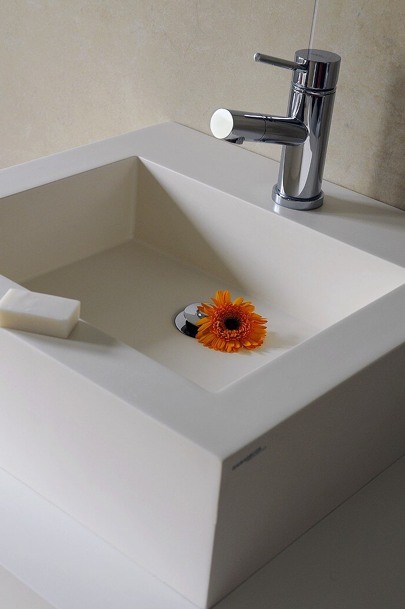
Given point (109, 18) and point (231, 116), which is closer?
point (231, 116)

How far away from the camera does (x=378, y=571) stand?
2.29 ft

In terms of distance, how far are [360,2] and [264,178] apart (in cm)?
26

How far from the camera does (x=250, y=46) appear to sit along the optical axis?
103 cm

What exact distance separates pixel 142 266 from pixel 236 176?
0.60 ft

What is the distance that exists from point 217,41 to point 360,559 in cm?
74

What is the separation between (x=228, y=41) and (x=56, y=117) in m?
0.44

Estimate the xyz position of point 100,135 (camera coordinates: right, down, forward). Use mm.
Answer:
(-183, -305, 1308)

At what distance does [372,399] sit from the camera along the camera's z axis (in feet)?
2.34

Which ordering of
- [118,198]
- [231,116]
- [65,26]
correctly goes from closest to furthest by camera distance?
[231,116], [118,198], [65,26]

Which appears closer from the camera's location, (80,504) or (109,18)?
(80,504)

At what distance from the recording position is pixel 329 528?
74 cm

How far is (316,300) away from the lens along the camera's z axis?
921 mm

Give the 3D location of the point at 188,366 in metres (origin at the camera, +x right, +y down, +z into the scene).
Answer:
(-0.02, 0.07, 0.85)

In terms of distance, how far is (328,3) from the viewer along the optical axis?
92 centimetres

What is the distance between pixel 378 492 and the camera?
2.58 ft

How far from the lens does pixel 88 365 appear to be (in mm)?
642

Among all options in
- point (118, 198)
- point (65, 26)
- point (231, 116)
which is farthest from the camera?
point (65, 26)

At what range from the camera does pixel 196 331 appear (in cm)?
90

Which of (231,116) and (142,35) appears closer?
(231,116)

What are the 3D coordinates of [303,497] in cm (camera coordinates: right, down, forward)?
(10, 19, 70)

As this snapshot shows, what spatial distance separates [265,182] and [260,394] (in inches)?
17.8

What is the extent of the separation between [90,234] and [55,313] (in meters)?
0.38
